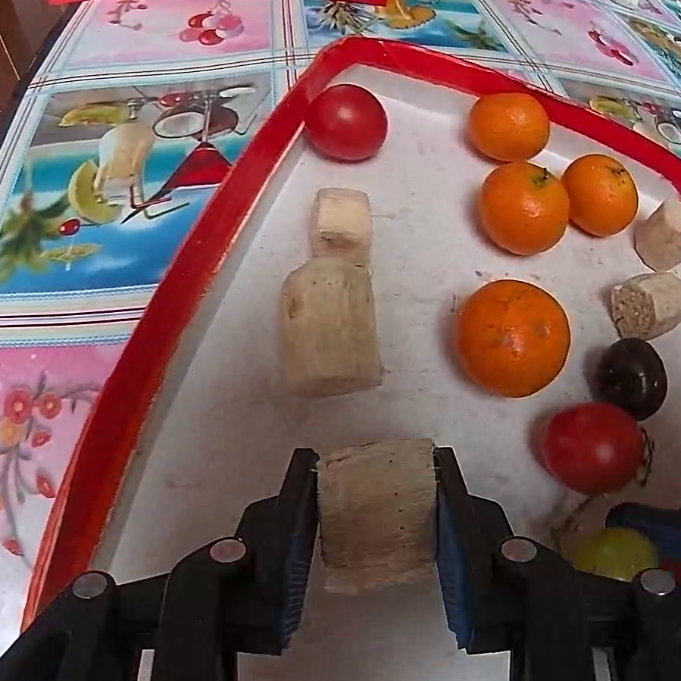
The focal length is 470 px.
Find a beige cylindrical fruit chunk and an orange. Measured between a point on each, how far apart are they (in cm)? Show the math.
Beige cylindrical fruit chunk: pixel (329, 327), depth ≈ 12.7 cm
Orange: pixel (514, 334), depth ≈ 12.6 cm
Difference across the image ≈ 5.2 cm
Depth difference = 12.7 - 12.6 = 0.1 cm
Total distance = √(difference across the image² + depth difference²) = √(5.2² + 0.1²) = 5.2 cm
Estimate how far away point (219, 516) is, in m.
0.125
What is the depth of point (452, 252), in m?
0.171
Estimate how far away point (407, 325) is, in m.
0.157
